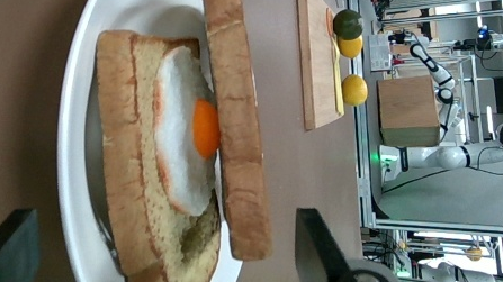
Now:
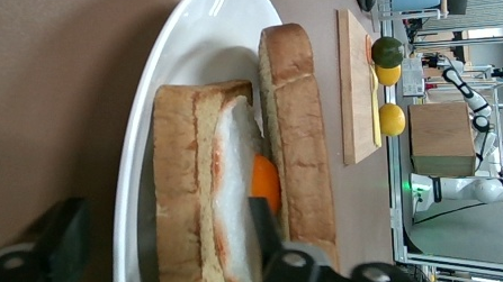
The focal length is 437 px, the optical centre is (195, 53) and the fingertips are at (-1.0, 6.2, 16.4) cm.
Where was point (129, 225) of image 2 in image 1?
[73, 145]
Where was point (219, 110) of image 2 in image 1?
[162, 57]
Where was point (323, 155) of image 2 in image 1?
[250, 89]
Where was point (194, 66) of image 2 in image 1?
[141, 21]
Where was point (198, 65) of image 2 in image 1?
[146, 21]
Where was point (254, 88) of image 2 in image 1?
[202, 45]
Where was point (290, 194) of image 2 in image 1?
[223, 125]
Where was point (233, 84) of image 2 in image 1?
[178, 38]
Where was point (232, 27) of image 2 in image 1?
out of view
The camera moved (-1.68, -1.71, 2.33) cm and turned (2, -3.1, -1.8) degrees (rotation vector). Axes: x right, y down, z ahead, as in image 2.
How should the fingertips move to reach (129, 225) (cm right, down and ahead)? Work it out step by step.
Same point in image 1: (73, 145)
Lens distortion: small
Corrected for the turn = (73, 145) rotated by (-2, 3.1, 1.8) degrees = (94, 156)
Shift in y = 156 − 225 = -69 px
Pixels from centre = 156 − 53 = 103 px
Depth = (focal length × move down − pixels from centre × move ahead) ÷ shift = (437 × (-1.71) − 103 × 2.33) ÷ (-69) = (-747.27 − 239.99) ÷ (-69) = -987.26 ÷ (-69) = 14.3 cm
Right of the camera = (x − centre x) × depth ÷ focal length = (129 − 195) × 14.3 ÷ 437 = -2.2 cm
Down from the camera = (y − centre y) × depth ÷ focal length = (225 − 53) × 14.3 ÷ 437 = 5.6 cm
Offset = (right, down, depth) − fingertips = (-2.2, 5.6, 14.3) − (-1.0, 6.2, 16.4) = (-1.2, -0.6, -2.1) cm
Between the fingers? yes
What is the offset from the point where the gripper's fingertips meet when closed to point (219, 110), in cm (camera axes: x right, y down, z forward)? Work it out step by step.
Same point in image 1: (162, 57)
Lens distortion: small
Corrected for the turn = (162, 57) rotated by (-2, 3.1, 1.8) degrees = (185, 72)
Shift in y = 72 − 110 = -38 px
Pixels from centre = 72 − 53 = 19 px
Depth = (focal length × move down − pixels from centre × move ahead) ÷ shift = (437 × (-1.71) − 19 × 2.33) ÷ (-38) = (-747.27 − 44.27) ÷ (-38) = -791.54 ÷ (-38) = 20.8 cm
Right of the camera = (x − centre x) × depth ÷ focal length = (219 − 195) × 20.8 ÷ 437 = 1.1 cm
Down from the camera = (y − centre y) × depth ÷ focal length = (110 − 53) × 20.8 ÷ 437 = 2.7 cm
Offset = (right, down, depth) − fingertips = (1.1, 2.7, 20.8) − (-1.0, 6.2, 16.4) = (2.1, -3.5, 4.4) cm
Between the fingers? no
